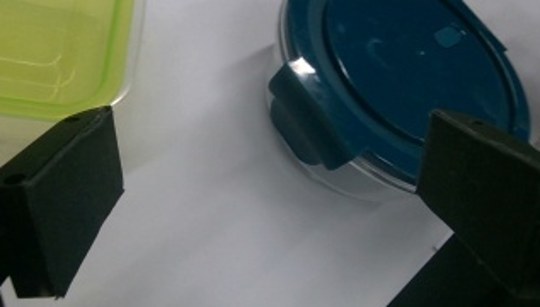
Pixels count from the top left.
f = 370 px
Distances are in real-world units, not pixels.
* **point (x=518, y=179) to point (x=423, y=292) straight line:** 16.7 cm.
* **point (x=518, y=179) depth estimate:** 7.5 cm.
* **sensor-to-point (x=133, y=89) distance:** 20.0 cm.
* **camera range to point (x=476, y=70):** 20.8 cm.
